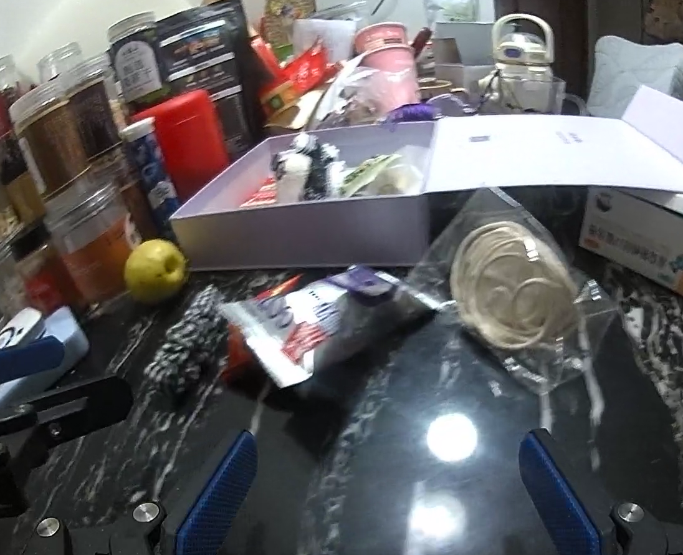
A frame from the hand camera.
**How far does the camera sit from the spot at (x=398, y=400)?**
19.1 cm.

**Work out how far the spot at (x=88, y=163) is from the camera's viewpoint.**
30.0 cm.

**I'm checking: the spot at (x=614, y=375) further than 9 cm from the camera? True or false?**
True.

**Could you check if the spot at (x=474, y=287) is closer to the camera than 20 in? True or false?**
True.

